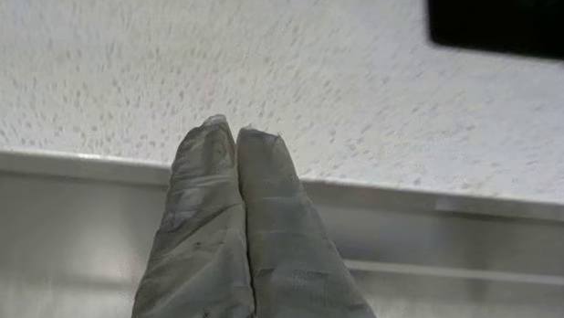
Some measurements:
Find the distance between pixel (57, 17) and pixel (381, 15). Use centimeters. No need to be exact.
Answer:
21 centimeters
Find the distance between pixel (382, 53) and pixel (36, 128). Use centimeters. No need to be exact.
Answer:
22 centimeters
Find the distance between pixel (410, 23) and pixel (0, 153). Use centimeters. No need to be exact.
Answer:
27 centimeters
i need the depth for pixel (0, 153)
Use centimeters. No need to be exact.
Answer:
32 centimeters
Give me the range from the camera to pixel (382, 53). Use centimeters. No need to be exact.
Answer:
40 centimeters
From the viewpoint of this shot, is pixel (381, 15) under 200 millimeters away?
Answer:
no
